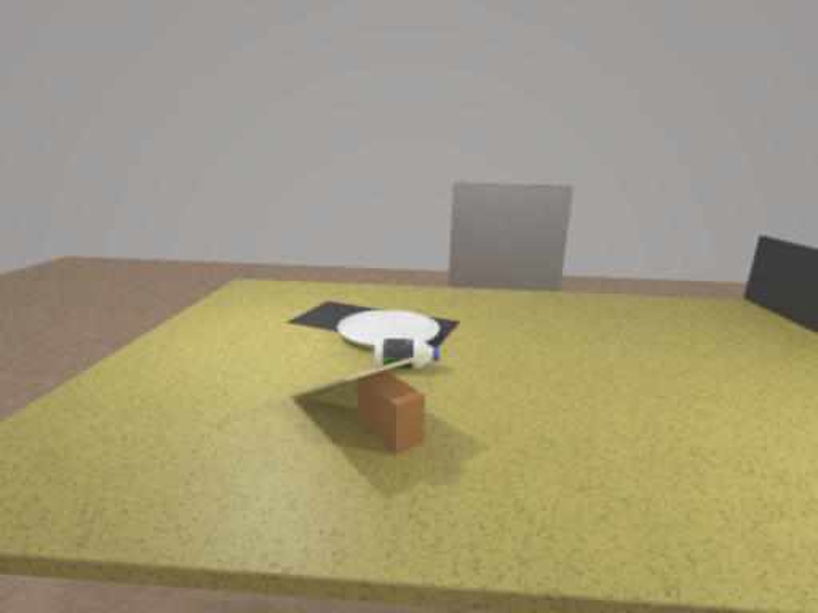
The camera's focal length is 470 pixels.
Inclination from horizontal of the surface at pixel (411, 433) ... 90°
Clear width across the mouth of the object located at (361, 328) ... 23.8 centimetres
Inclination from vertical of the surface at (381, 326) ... 88°
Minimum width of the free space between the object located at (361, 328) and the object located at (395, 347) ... 2.9 centimetres
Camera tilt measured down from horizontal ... 18°
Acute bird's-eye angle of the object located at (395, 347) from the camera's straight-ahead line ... 90°
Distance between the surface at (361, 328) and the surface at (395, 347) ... 25.2 centimetres
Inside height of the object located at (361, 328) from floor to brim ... 1.9 centimetres
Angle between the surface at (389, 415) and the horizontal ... 90°
